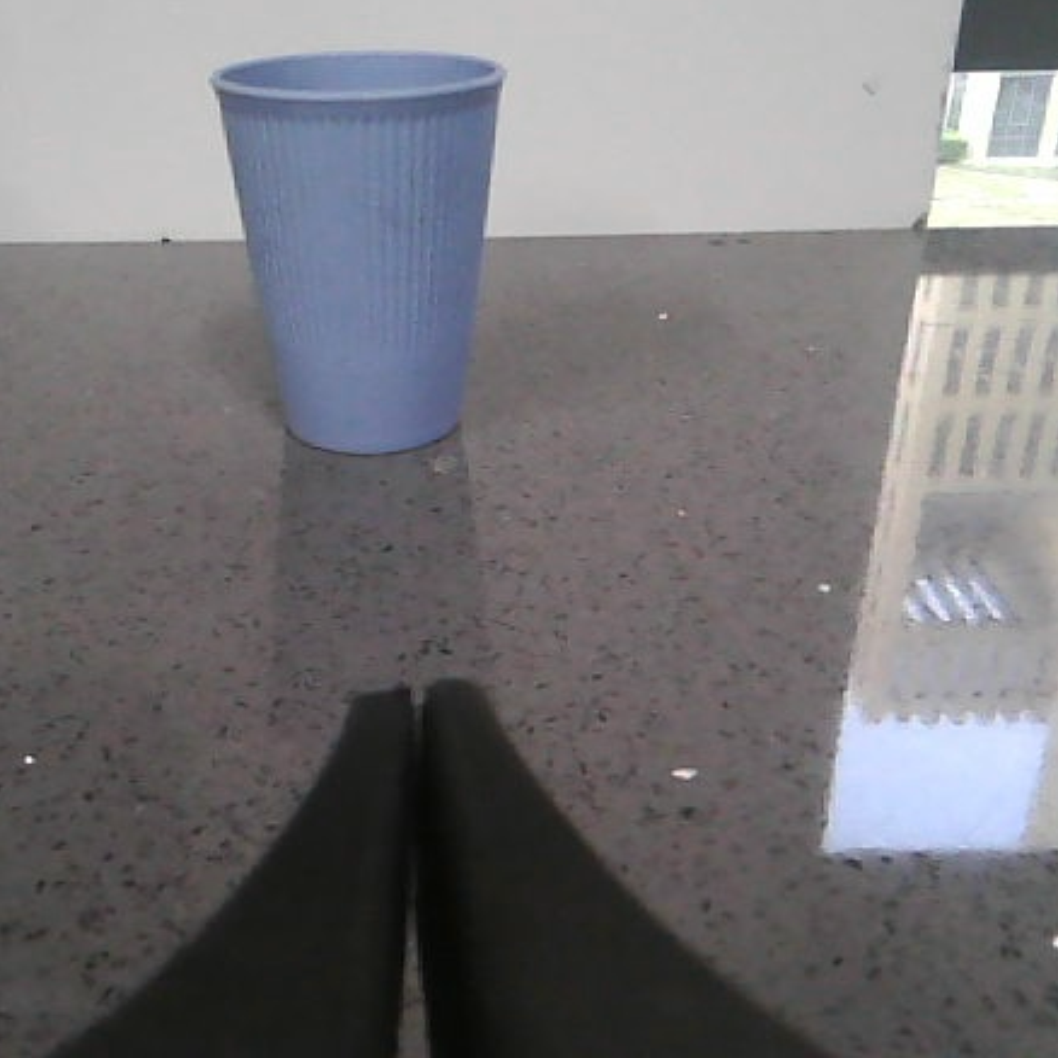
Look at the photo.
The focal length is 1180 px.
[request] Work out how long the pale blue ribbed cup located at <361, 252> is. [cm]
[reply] About 11.9 centimeters
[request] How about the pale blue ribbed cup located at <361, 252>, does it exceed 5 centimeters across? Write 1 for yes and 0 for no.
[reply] 1
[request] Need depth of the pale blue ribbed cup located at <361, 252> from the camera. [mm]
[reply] About 311 millimeters
